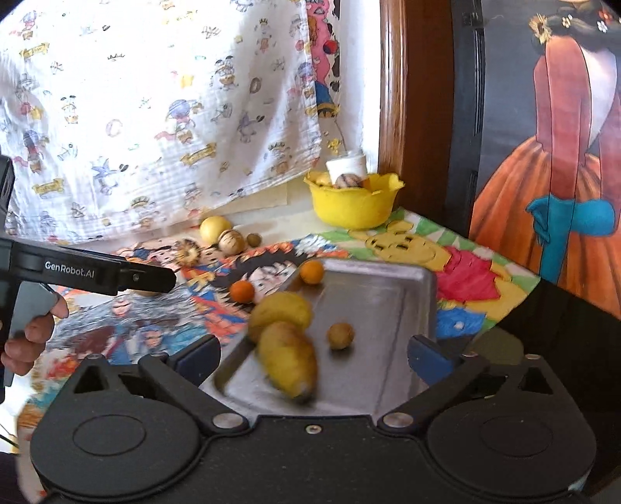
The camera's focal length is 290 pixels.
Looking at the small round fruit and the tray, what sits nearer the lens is the small round fruit.
